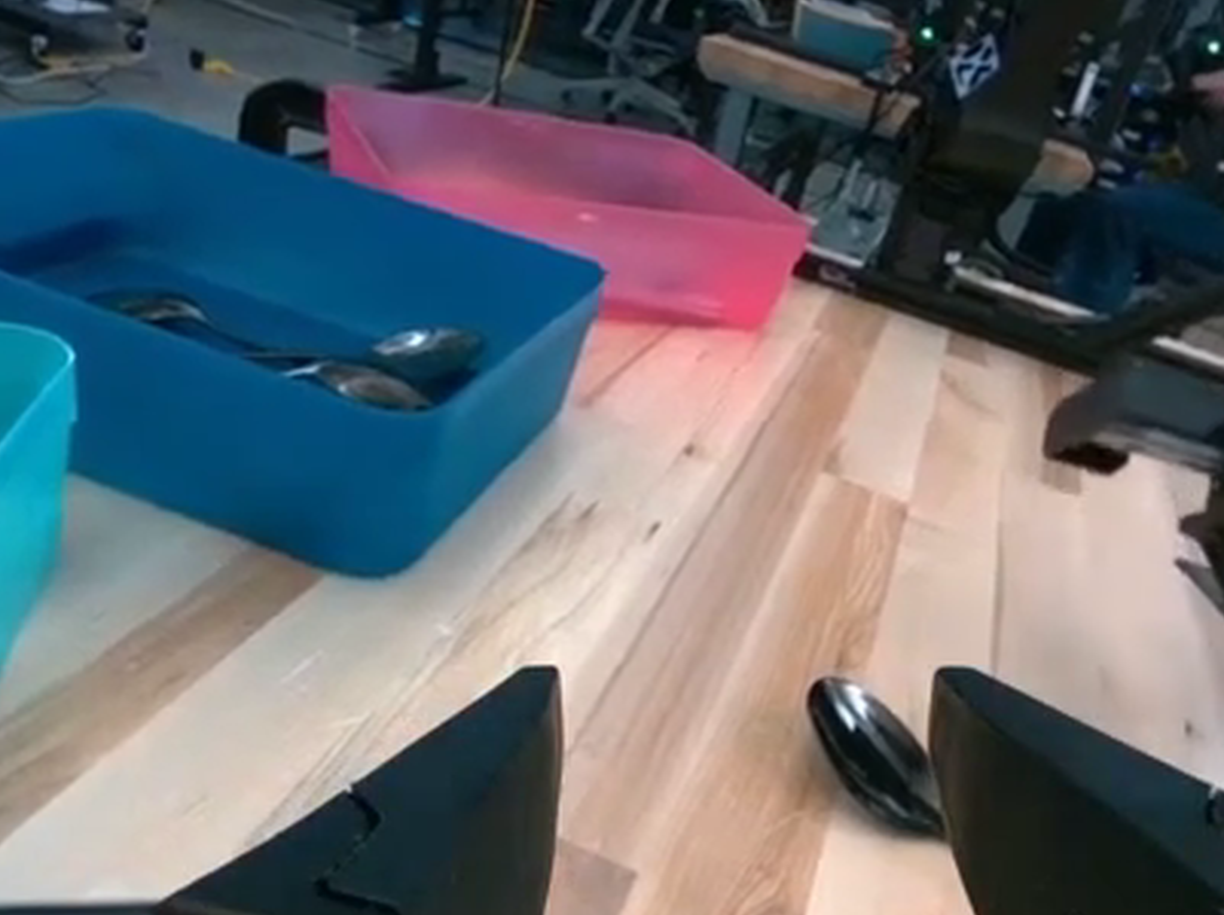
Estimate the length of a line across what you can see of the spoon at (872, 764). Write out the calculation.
Actual span ≈ 2.5 cm
Endpoints: (847, 785), (911, 733)
Span in the image = sqrt((911 - 847)^2 + (785 - 733)^2) = 82 px
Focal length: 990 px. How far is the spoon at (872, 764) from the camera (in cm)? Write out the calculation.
Distance = focal length * actual span / span in the image = 990 * 2.5 / 82 = 30.2 cm
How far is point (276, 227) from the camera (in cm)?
44.8
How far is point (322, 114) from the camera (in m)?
0.636
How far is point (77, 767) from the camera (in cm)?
23.4
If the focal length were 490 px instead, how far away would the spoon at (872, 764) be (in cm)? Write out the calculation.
Distance = focal length * actual span / span in the image = 490 * 2.5 / 82 = 14.9 cm
